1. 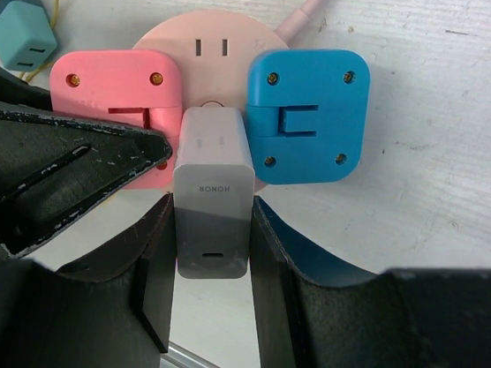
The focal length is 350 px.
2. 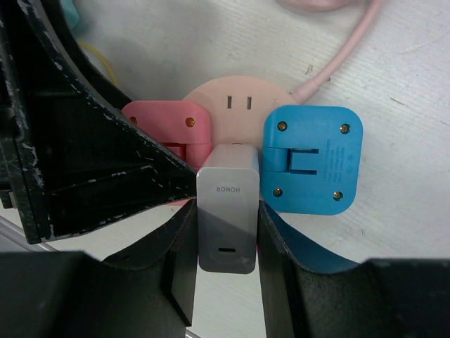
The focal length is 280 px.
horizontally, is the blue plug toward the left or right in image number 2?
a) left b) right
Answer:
b
